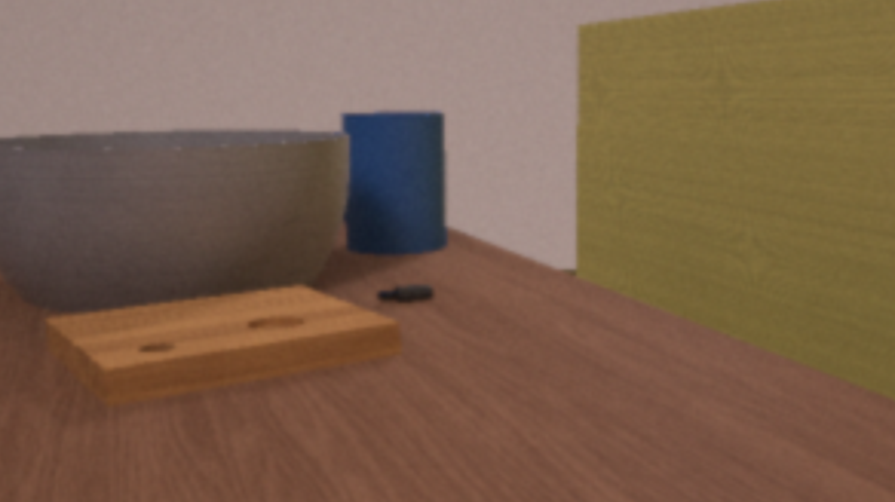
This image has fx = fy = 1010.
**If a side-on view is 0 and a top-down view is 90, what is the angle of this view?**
9 deg.

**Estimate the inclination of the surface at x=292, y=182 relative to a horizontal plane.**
86 deg.

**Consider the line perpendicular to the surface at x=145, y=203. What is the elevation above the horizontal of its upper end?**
6 deg.

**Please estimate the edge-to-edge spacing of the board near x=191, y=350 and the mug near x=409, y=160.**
8.7 in.

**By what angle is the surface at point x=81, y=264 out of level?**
69 deg.

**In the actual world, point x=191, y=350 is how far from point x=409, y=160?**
15.3 in.

